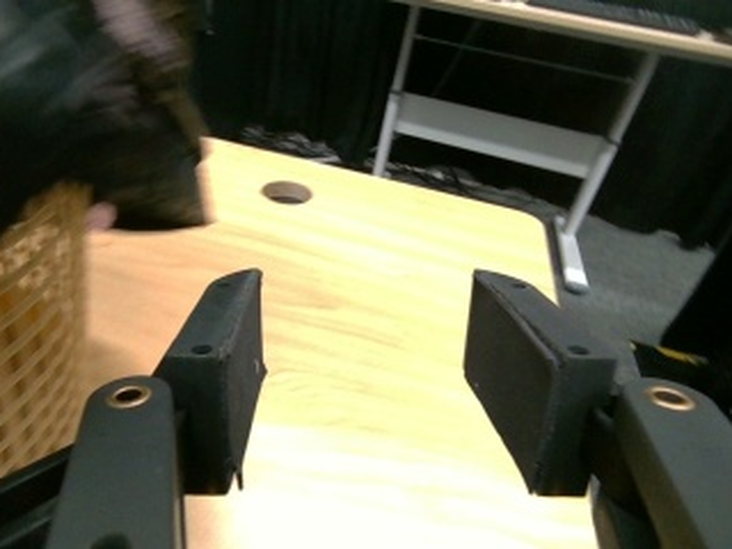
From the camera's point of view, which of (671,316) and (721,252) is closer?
(721,252)

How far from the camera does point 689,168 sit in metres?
1.84

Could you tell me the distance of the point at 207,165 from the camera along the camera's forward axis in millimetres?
495

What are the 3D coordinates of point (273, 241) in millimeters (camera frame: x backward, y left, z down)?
(-400, 76, -27)

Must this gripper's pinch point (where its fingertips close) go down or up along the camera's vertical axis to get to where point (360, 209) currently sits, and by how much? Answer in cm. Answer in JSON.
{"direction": "up", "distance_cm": 6.8}

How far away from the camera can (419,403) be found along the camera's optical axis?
29.0 cm

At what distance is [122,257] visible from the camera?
1.154 ft

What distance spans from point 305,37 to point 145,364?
1945 millimetres

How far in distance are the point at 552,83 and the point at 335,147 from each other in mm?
851

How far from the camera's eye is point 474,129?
1760 mm

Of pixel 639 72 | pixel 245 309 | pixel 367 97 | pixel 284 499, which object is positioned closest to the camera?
pixel 245 309

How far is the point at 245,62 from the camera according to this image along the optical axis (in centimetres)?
193.0

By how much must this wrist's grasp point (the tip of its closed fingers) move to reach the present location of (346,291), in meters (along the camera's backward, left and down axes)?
(-0.249, 0.013, 0.006)

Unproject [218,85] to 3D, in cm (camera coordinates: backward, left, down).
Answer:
(-176.8, 53.9, -68.9)

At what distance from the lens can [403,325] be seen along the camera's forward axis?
343 mm

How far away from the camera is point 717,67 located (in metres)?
1.67

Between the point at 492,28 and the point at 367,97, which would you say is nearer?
the point at 492,28

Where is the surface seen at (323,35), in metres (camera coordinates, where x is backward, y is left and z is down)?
(-1.932, 0.168, -0.936)

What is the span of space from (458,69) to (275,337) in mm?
1698

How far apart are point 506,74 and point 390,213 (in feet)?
4.89

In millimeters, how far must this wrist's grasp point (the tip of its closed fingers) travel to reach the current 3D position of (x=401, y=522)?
161

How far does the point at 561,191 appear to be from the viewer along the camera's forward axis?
79.82 inches

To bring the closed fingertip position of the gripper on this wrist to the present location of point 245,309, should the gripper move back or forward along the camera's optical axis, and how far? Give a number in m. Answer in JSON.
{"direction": "back", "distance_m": 0.028}

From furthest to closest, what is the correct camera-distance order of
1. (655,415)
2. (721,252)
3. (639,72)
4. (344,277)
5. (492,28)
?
(492,28), (639,72), (721,252), (344,277), (655,415)

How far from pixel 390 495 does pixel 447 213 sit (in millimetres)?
306

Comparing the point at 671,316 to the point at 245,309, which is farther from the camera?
the point at 671,316
